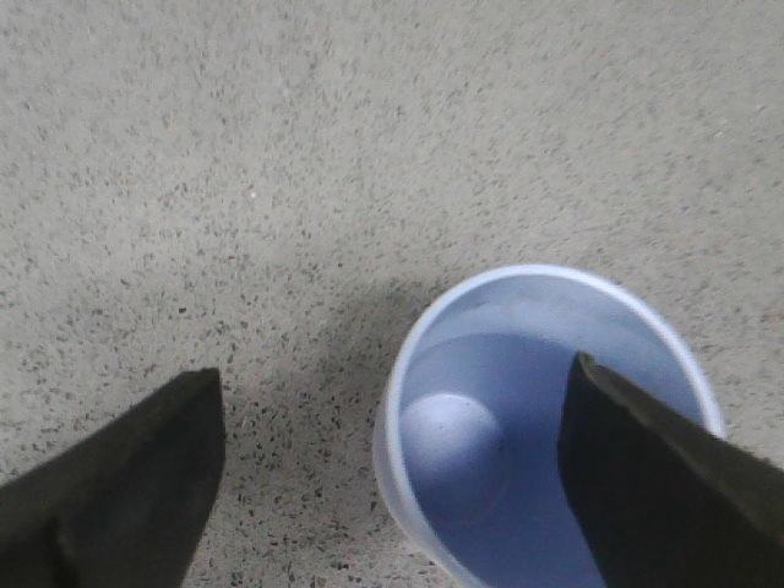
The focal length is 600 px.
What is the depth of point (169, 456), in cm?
8.8
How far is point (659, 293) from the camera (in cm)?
27.7
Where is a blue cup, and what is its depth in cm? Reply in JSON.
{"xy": [469, 413], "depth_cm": 24.2}
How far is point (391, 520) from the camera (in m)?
0.222
